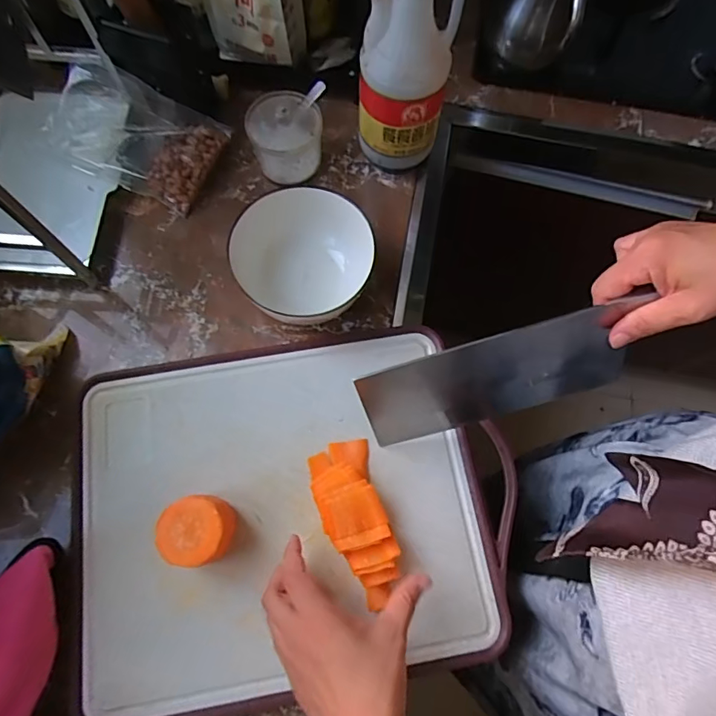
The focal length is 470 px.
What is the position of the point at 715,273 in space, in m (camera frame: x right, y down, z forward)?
(0.233, -0.055, 0.305)

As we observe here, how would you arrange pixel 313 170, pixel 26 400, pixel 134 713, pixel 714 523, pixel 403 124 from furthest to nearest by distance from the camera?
pixel 313 170
pixel 403 124
pixel 26 400
pixel 134 713
pixel 714 523

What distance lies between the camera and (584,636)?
32.6 centimetres

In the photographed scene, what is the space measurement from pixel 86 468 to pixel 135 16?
0.455 m

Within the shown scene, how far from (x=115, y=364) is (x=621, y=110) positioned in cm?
68.4

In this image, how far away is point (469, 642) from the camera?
0.395 meters

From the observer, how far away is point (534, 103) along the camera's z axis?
60.4 cm

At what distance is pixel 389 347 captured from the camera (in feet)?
1.548

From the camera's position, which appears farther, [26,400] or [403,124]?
[403,124]

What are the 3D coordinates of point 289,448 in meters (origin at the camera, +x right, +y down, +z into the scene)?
(-0.064, 0.085, 0.439)

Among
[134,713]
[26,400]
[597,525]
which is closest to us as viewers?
[597,525]

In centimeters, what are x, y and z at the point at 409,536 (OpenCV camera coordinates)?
(4.6, 16.0, 42.1)

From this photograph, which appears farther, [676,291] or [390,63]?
[390,63]

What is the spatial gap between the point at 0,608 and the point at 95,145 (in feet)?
1.502

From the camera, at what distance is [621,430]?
46.9 cm

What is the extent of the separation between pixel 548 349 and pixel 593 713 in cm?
26.0

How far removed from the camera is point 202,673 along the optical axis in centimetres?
37.9

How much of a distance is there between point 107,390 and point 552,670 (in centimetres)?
45.7

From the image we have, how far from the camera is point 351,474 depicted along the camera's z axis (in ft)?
1.353

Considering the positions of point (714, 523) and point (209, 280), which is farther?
point (209, 280)

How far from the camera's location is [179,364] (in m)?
0.459

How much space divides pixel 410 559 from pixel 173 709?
0.223 metres

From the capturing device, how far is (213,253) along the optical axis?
515mm
